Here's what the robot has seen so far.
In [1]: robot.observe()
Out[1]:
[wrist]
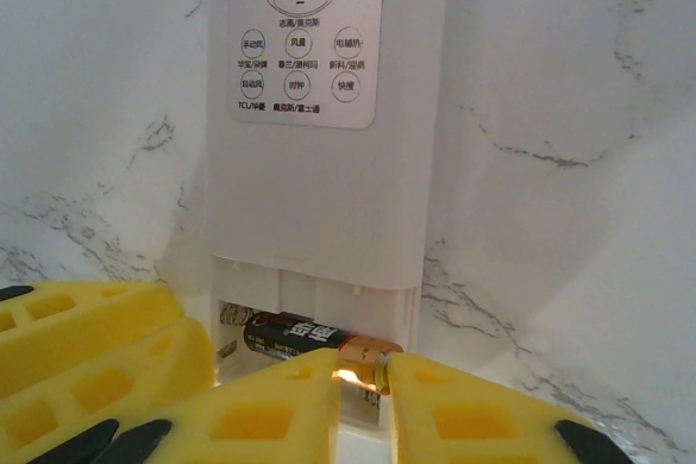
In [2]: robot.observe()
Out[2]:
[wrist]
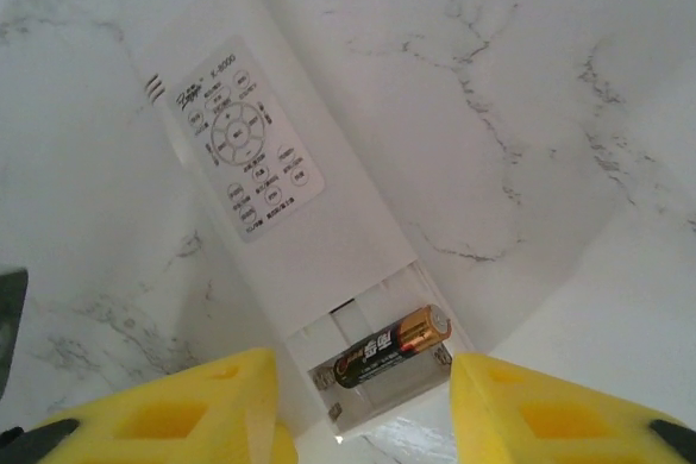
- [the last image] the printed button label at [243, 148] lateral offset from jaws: Left by 0.040 metres
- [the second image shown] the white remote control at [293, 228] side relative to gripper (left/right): Left
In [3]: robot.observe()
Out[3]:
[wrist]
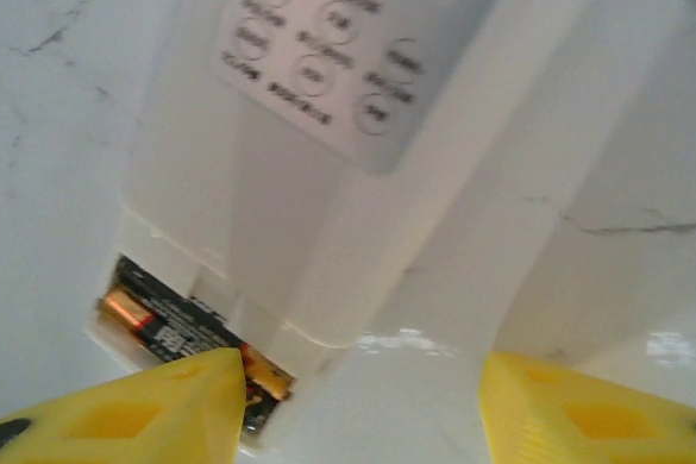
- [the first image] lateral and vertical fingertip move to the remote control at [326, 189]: Left by 0.008 metres, up by 0.032 metres
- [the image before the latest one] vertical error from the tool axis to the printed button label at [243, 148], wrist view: Up by 0.021 metres
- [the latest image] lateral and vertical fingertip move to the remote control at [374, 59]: Right by 0.001 metres, up by 0.061 metres
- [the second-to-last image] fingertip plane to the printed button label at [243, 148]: 0.075 metres
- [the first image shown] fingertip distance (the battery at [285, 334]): 0.024 metres
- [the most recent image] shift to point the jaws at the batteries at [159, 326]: Left by 0.042 metres, up by 0.007 metres
